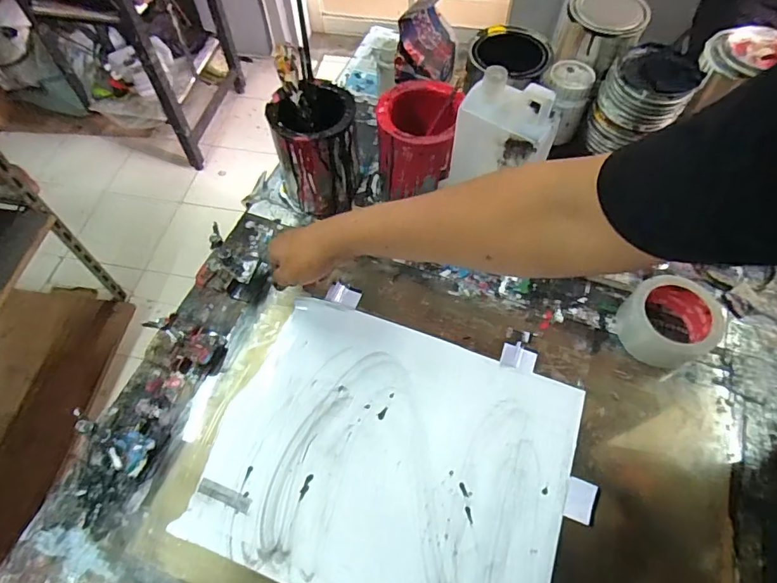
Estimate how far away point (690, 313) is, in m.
0.55
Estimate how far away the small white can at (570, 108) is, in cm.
68.6
